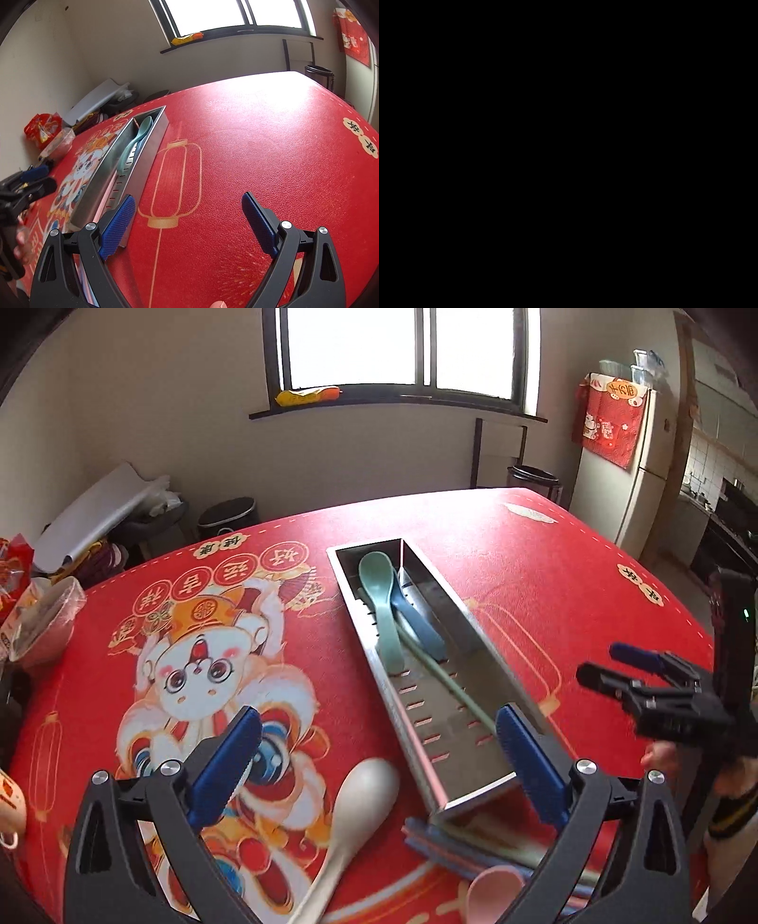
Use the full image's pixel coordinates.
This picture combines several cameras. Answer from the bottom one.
farther from lens, pixel (315, 869) or the steel tray at (467, 635): steel tray at (467, 635)
the green spoon at (379, 592) observed depth (centimetres): 29.5
the table at (545, 554) depth (centimetres): 38.9
camera range to the green chopstick at (457, 691) (centimetres): 22.8
the blue spoon at (416, 621) vs the cream spoon at (353, 805) nearer: cream spoon
farther target (pixel (517, 613), pixel (251, 859)): pixel (517, 613)
pixel (354, 523)/pixel (329, 818) closer to camera: pixel (329, 818)
